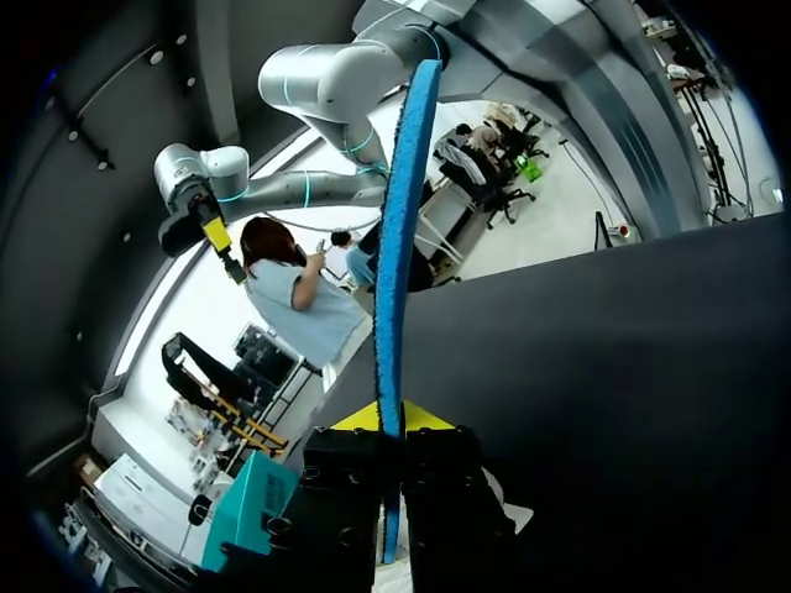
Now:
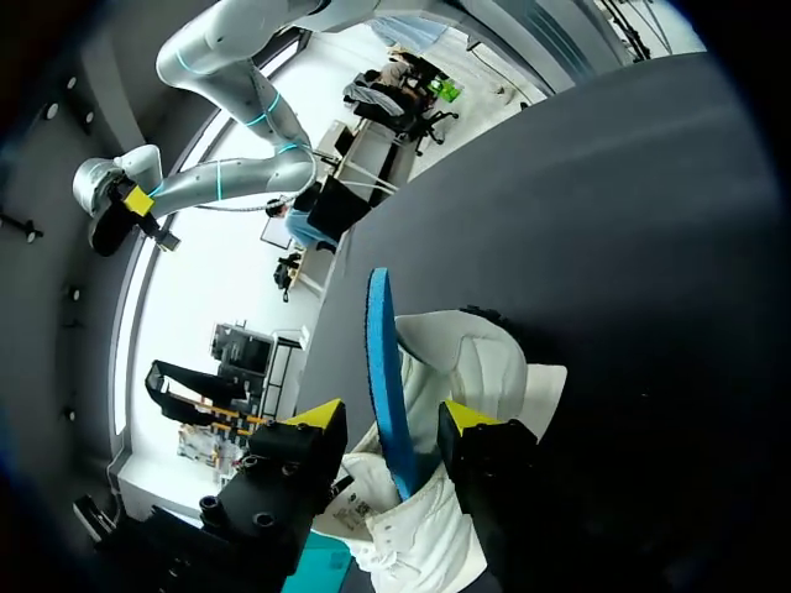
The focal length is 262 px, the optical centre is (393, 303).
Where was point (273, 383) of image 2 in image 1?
[284, 398]
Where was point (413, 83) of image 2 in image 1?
[500, 153]
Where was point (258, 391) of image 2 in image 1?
[267, 399]
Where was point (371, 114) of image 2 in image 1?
[454, 175]
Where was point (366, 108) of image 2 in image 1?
[451, 168]
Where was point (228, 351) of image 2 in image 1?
[251, 353]
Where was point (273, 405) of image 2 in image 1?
[275, 417]
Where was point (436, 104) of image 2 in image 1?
[517, 181]
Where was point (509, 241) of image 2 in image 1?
[538, 392]
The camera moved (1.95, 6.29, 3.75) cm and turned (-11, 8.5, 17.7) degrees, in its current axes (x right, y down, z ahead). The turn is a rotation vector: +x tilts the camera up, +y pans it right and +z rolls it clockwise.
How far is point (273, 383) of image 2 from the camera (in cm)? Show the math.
Same point in image 1: (284, 398)
Lens distortion: too large to triangulate
Depth by eye ≈ 278.6 cm
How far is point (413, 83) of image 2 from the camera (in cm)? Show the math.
Same point in image 1: (500, 153)
Lens distortion: too large to triangulate
Depth by eye ≈ 250.6 cm
